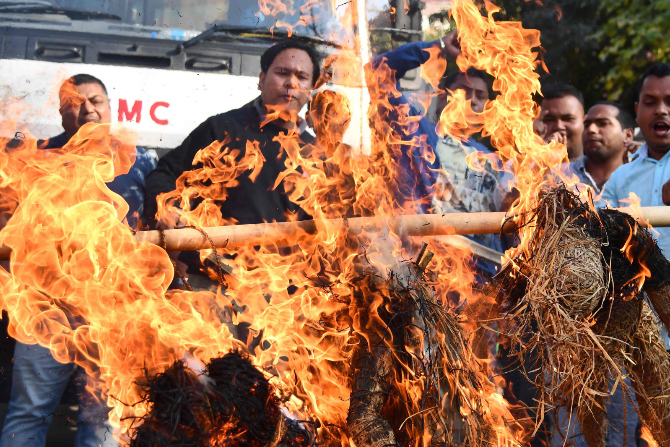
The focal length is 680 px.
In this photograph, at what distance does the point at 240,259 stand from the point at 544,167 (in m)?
1.42

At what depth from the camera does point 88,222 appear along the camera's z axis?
9.13 feet

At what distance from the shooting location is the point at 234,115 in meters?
3.72

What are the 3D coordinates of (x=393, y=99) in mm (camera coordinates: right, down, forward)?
(326, -695, 3815)

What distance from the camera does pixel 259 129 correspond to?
3.65 meters

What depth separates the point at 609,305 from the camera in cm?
266

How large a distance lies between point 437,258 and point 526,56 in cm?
110

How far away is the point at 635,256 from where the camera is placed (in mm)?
2732

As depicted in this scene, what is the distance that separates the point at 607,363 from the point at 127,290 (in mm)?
1859

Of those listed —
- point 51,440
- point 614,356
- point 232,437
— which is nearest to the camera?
point 232,437

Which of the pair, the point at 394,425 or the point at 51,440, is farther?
the point at 51,440

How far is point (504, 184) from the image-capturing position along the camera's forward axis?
385 cm

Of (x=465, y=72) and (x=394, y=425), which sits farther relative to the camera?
(x=465, y=72)

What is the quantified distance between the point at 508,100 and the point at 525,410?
4.88 ft

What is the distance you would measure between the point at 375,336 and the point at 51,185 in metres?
1.54

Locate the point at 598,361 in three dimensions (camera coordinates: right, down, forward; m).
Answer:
(0.98, 0.51, 2.53)

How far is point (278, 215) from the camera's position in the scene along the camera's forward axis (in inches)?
138

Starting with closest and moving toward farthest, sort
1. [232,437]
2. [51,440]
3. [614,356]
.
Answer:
[232,437] → [614,356] → [51,440]

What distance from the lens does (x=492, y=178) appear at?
3.92m

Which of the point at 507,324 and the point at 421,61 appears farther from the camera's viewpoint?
the point at 421,61

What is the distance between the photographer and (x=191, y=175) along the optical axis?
3385 millimetres

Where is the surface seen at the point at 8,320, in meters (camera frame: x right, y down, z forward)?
(-1.69, 0.50, 3.60)

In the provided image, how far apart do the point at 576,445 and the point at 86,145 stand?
3.05 metres
